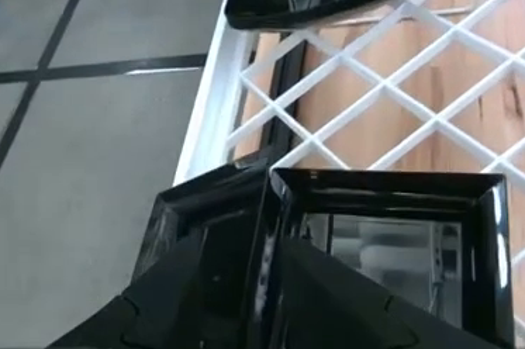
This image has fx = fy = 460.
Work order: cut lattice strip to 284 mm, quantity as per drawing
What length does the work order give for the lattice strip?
284 mm

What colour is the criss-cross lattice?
The lattice is white.

Estimate the left/right move needed to align the gripper with the square dish at pixel x=396, y=255. Use cm. Just the number. Positive means right.
4.3

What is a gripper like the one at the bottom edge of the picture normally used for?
It is used for grasping and holding objects so they can be moved.

what's the forward distance to the square dish at pixel x=396, y=255 from the fingertips along the tool axis
Use cm. Just the number.
1.4

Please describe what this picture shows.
Shiny black square-rimmed dishes sit near a white lattice over a wooden surface, with a grey tiled area to the left and dark gripper fingers at the bottom.

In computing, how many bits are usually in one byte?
Eight bits

